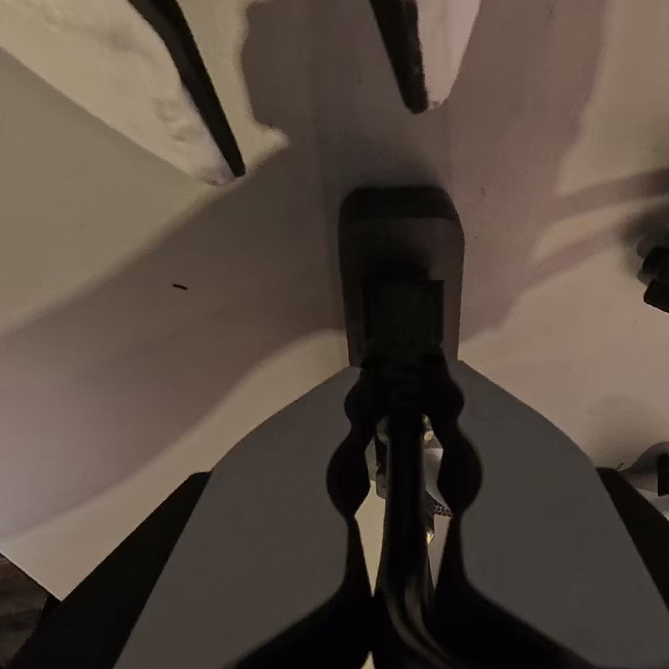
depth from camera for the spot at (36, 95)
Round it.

Maybe 0.18 meters.

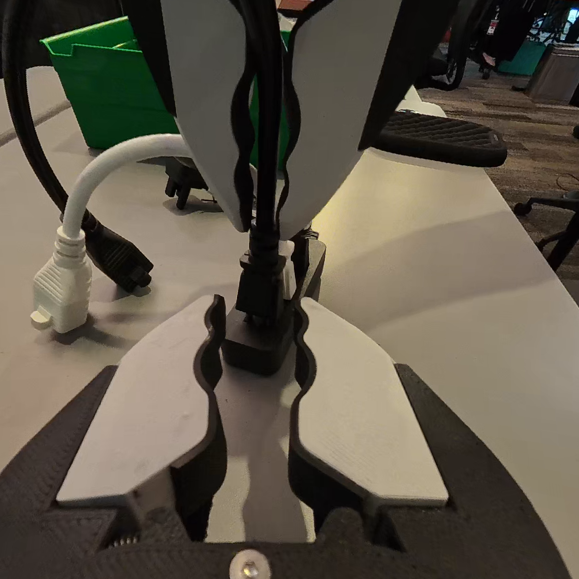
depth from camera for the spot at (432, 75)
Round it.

Maybe 2.00 meters.

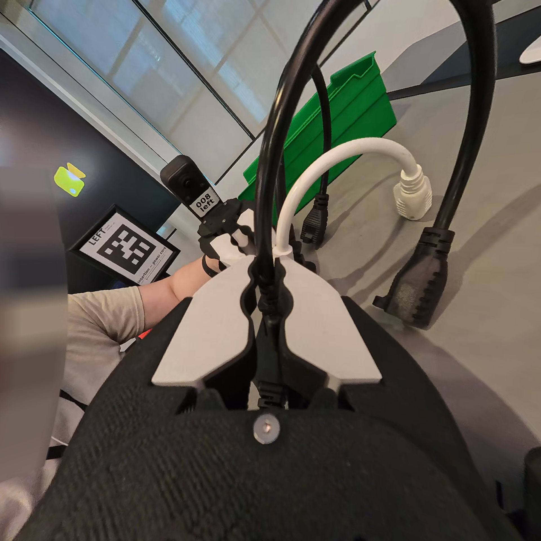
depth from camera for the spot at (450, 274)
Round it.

Maybe 0.16 meters.

